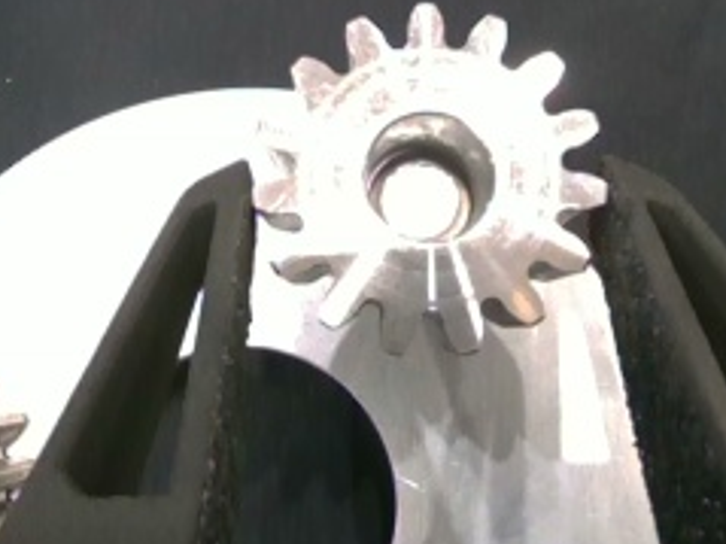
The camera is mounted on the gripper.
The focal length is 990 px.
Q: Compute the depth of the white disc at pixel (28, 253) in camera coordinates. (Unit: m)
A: Approx. 0.163 meters.
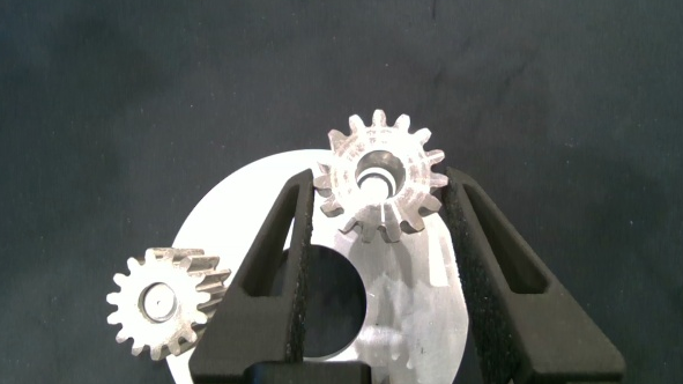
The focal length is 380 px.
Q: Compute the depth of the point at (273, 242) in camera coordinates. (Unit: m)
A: Approx. 0.093 meters.
